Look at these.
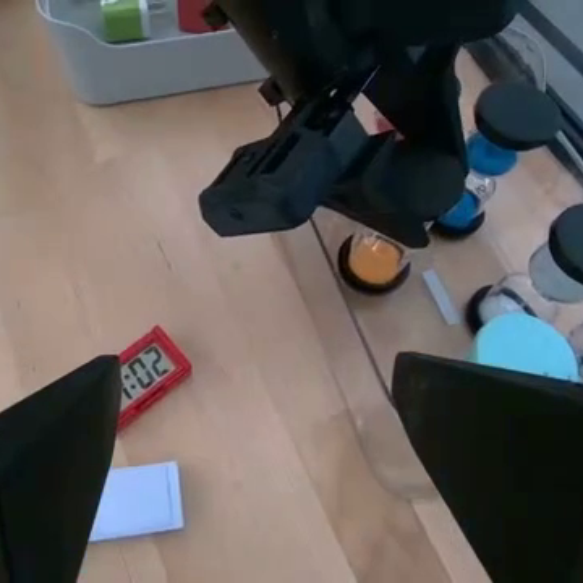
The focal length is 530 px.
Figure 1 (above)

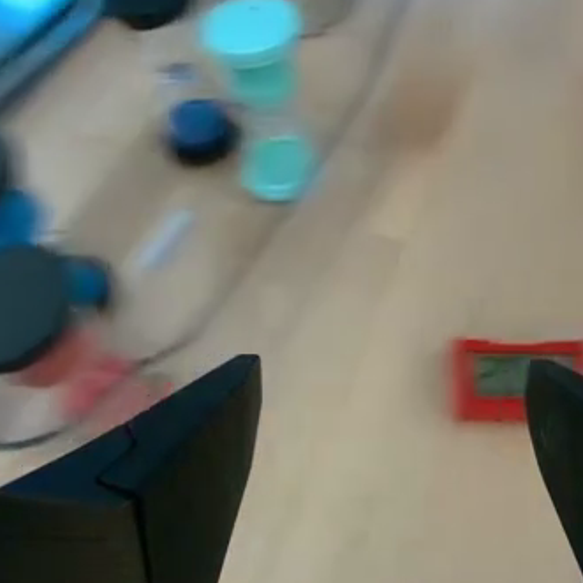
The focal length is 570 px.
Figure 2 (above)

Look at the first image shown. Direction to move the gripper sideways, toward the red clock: left.
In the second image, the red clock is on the right.
